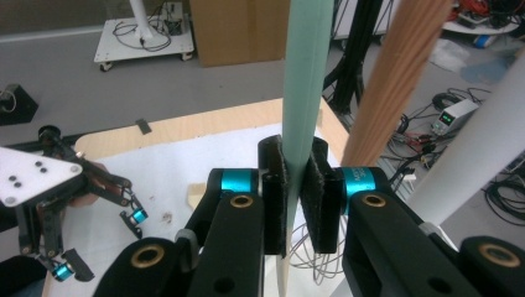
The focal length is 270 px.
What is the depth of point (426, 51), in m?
0.095
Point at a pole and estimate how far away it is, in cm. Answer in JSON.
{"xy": [471, 154], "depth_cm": 10.0}
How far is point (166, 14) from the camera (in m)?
2.032
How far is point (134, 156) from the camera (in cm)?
54.8
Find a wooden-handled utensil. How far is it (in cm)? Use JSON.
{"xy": [396, 74], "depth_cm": 10.2}
